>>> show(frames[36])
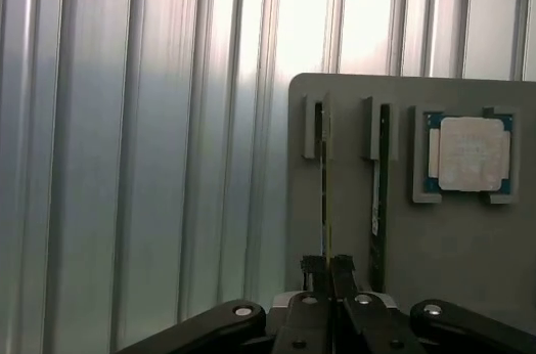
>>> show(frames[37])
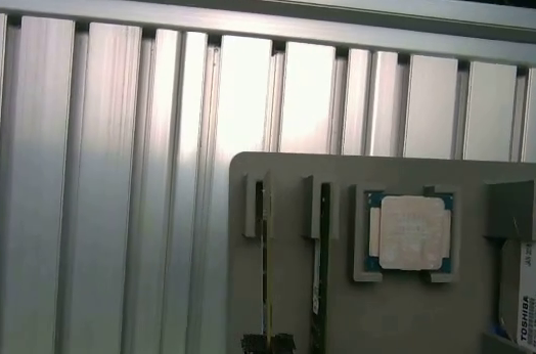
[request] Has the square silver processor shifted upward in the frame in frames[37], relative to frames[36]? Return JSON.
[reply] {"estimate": "no"}
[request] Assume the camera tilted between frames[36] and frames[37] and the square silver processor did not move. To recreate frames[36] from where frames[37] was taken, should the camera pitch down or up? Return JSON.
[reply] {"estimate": "down"}
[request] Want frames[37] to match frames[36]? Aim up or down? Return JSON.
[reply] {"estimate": "down"}
